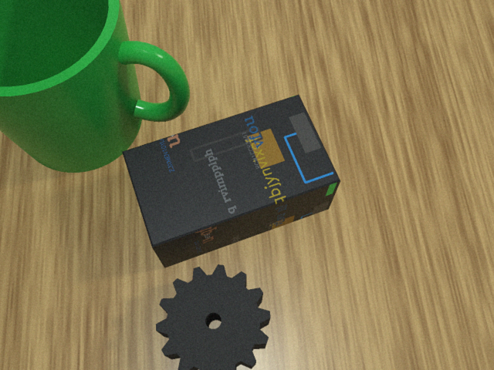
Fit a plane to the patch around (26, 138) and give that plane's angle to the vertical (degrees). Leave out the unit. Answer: 4
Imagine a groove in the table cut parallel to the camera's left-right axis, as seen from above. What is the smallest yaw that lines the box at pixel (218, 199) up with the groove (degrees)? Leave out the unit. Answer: 20
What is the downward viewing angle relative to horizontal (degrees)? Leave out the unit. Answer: 67
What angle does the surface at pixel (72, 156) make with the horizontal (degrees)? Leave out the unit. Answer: 85
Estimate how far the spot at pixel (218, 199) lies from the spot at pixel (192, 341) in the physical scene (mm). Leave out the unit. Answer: 63
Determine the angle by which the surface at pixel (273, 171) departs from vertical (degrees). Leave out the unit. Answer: 90
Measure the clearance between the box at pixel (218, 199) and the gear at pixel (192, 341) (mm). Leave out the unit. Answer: 11
